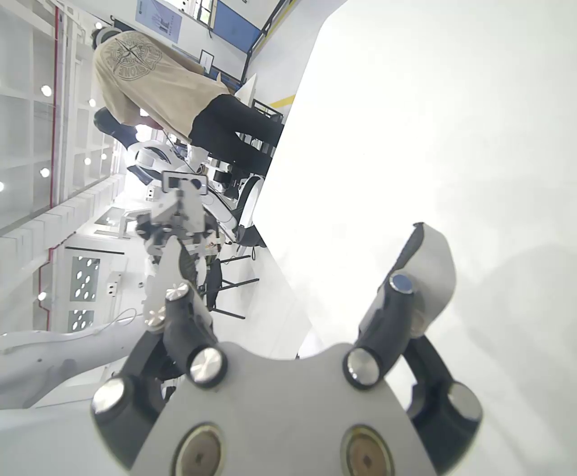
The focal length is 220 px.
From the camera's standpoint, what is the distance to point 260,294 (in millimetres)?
2241

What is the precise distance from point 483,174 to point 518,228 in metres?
0.05

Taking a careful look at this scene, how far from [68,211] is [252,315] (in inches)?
175.01

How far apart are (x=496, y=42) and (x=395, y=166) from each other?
133mm

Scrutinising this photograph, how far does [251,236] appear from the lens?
1.97m

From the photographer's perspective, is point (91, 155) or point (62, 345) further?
point (91, 155)

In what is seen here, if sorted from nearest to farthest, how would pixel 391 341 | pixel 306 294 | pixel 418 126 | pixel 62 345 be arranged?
pixel 391 341 → pixel 418 126 → pixel 306 294 → pixel 62 345

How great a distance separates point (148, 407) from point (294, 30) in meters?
3.16

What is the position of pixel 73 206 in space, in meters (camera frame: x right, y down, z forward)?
(-4.420, -0.456, 3.999)

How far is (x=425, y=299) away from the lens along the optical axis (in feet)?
0.24

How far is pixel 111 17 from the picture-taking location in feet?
9.94

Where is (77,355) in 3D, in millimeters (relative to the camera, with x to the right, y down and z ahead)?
(-468, 274, 430)

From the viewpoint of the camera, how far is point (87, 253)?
413.0cm

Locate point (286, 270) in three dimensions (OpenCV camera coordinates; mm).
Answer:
(-11, 88, 435)

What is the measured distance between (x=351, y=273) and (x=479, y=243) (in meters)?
0.14

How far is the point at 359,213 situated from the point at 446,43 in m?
0.21

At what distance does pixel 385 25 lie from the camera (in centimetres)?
31.8

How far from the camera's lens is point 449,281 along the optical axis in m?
0.08

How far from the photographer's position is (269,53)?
9.531ft

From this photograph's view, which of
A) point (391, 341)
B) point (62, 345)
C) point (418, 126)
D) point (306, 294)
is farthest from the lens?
point (62, 345)

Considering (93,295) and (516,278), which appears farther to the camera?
(93,295)

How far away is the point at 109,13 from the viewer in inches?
118.33

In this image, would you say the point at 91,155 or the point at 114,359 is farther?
the point at 91,155
